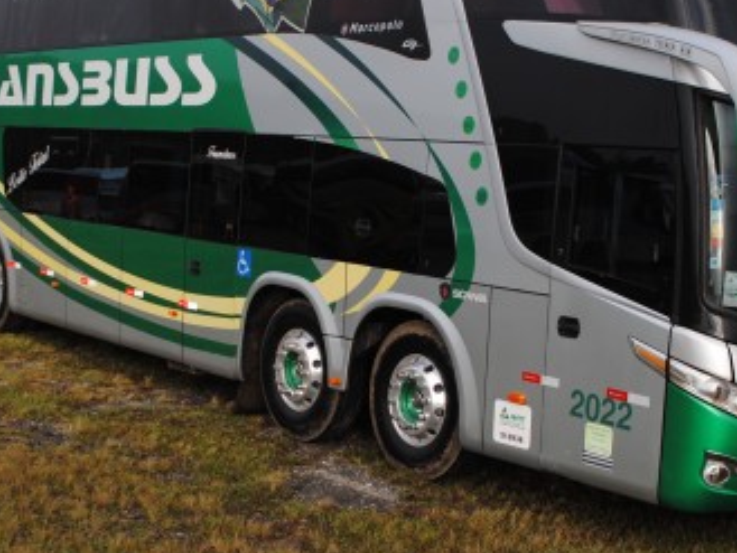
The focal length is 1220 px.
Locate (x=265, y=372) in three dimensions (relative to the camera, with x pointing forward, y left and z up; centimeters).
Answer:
(934, 79, -74)

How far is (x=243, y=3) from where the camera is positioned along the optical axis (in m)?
9.38

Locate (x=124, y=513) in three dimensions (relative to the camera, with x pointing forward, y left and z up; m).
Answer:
(6.99, 1.39, -1.35)

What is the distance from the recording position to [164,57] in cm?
1025

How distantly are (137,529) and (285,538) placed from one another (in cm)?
82

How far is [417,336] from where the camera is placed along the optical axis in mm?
8056

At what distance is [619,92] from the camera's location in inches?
260

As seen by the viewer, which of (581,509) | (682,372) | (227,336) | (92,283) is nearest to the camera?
(682,372)

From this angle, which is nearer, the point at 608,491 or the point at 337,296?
the point at 608,491

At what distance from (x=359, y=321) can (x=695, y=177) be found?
9.45 ft

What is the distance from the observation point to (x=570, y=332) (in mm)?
6880

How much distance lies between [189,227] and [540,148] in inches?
155

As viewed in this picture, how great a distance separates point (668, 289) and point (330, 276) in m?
2.90

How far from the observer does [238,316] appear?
950cm

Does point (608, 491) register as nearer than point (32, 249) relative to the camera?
Yes

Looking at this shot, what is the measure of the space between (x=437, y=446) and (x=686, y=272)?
2.30 meters

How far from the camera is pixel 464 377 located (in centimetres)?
753

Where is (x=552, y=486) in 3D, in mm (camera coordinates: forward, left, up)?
(7990, -1202, -1377)

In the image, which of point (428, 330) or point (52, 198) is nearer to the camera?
point (428, 330)

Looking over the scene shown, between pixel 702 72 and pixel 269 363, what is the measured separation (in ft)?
14.2

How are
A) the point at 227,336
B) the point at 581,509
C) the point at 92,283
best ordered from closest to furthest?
the point at 581,509 < the point at 227,336 < the point at 92,283

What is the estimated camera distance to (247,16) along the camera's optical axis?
30.6 ft

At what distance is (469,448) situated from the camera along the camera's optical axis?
7569 mm
